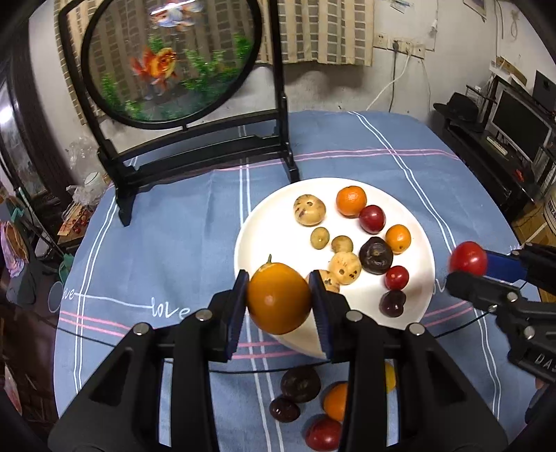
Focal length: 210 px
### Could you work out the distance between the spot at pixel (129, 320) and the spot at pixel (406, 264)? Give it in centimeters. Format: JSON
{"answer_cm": 38.7}

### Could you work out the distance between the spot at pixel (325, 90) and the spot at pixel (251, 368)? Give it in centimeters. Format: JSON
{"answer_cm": 107.7}

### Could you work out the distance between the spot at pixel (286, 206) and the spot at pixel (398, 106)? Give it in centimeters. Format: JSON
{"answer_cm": 107.8}

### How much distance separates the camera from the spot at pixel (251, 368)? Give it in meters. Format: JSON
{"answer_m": 0.192}

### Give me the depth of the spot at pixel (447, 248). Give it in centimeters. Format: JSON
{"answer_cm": 24.9}

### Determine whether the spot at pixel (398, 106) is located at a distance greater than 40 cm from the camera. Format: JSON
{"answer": true}

